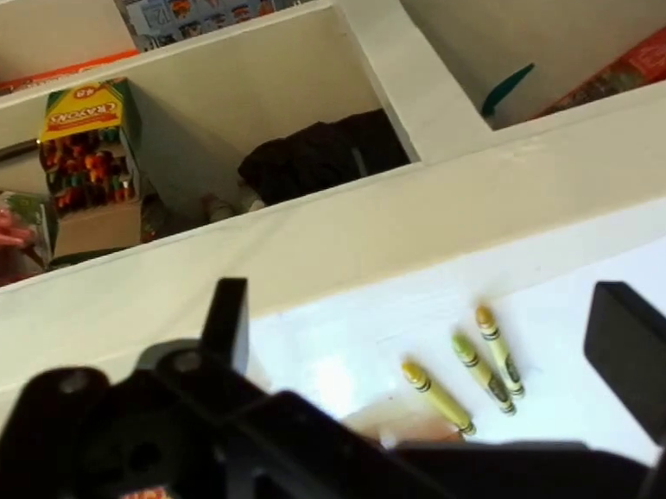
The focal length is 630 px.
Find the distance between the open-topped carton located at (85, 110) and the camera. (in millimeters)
553 mm
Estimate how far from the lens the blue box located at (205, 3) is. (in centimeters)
78.3 cm
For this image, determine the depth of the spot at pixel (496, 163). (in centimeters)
31.5 cm
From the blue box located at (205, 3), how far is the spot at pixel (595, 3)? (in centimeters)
45.1 cm
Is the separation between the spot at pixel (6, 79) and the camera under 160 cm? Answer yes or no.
yes
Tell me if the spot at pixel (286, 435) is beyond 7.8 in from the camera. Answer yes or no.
no
